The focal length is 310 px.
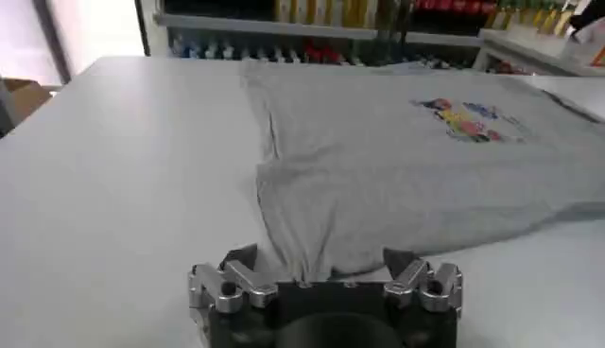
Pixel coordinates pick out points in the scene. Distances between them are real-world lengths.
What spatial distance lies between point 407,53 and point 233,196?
158.6cm

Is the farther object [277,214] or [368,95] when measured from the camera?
[368,95]

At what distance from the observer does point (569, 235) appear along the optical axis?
282 mm

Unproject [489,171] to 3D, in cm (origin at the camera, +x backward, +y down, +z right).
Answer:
(-35.8, -0.8, 21.5)

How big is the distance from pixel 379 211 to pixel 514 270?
11.2 centimetres

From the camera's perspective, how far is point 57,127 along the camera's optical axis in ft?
1.13

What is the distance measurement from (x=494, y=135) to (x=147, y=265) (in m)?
0.46

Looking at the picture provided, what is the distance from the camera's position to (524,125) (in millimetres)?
483

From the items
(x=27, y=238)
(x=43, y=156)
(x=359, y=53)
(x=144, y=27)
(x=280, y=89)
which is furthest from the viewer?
(x=359, y=53)

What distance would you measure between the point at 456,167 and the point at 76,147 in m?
0.41

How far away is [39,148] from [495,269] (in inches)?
16.96

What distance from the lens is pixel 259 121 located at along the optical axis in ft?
1.32

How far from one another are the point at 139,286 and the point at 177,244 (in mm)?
38

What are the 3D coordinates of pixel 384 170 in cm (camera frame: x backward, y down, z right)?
(-33.6, -0.8, 8.7)

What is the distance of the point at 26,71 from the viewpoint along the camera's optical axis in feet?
5.79

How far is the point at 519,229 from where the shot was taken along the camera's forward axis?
278mm

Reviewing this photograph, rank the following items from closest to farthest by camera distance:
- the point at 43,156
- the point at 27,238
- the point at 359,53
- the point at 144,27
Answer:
the point at 27,238 < the point at 43,156 < the point at 144,27 < the point at 359,53

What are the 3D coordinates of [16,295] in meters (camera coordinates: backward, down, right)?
(-0.187, 0.070, -0.172)

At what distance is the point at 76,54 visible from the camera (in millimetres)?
1739

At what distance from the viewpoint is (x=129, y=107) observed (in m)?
0.40

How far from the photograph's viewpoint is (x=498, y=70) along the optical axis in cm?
156.7

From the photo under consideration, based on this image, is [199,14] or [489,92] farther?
[199,14]

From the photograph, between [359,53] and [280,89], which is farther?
[359,53]
